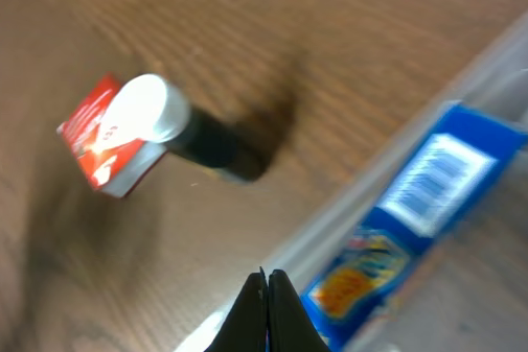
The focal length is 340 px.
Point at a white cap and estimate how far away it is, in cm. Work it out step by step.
Location: (147, 114)
Edge pixels: (136, 77), (144, 139)
Apparent size = √((144 − 136)² + (139 − 77)²) = 63 px
Real size ≈ 3.1 cm
Depth = focal length × real size ÷ apparent size = 340 × 3.1 ÷ 63 = 16.7 cm
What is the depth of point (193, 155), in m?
0.19
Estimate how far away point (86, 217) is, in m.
0.31
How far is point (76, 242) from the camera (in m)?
0.30
